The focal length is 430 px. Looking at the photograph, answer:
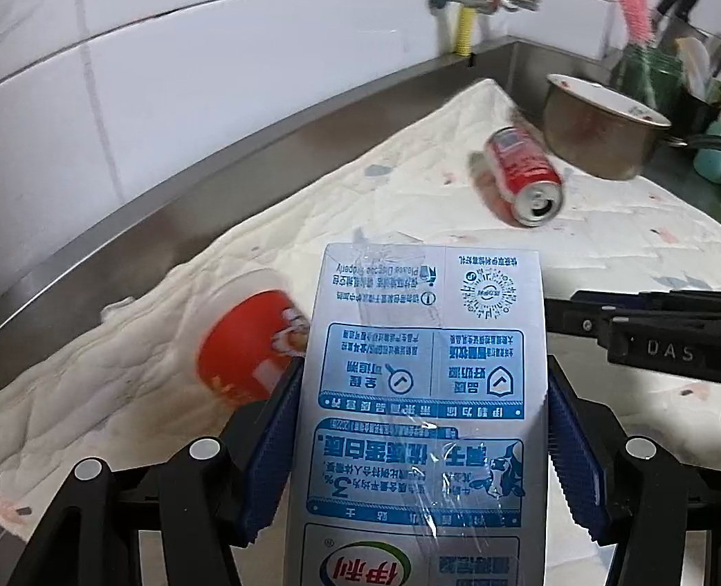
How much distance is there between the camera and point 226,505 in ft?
0.234

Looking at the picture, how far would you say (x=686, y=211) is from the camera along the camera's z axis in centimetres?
43.0

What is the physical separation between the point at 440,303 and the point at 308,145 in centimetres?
25.5

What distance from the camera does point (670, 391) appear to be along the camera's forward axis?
262mm

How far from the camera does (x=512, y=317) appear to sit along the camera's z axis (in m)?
0.107

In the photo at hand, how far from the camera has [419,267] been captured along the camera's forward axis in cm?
11.7

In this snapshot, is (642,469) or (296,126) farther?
(296,126)

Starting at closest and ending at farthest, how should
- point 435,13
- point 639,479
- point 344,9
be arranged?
1. point 639,479
2. point 344,9
3. point 435,13

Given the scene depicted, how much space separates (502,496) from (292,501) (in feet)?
0.164

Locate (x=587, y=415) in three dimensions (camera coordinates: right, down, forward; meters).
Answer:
(0.050, 0.029, 0.084)

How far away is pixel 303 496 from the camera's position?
95mm

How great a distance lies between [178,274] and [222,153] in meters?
0.091

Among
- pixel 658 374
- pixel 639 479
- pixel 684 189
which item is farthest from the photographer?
pixel 684 189

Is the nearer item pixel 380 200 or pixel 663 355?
pixel 663 355

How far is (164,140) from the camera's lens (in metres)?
0.245

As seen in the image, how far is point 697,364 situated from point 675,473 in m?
0.085

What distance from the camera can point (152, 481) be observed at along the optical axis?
0.075m

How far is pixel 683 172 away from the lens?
52.8 centimetres

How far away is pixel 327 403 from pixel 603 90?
2.115 ft

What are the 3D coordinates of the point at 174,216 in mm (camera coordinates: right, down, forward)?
(-121, -46, 252)

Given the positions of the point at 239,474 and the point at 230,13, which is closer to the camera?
the point at 239,474

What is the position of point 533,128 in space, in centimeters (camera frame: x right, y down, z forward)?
(25.4, -24.4, 56.3)

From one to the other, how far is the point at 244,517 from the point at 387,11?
1.377 feet
